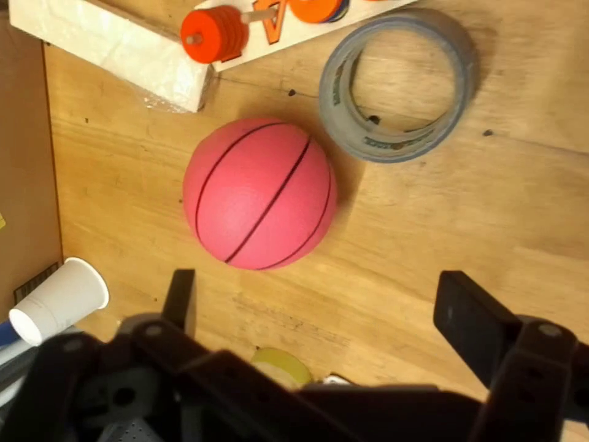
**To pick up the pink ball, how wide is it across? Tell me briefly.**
The real width of the pink ball is roughly 11.3cm.

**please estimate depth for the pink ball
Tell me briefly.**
The distance between the lens and the pink ball is 30.3cm.

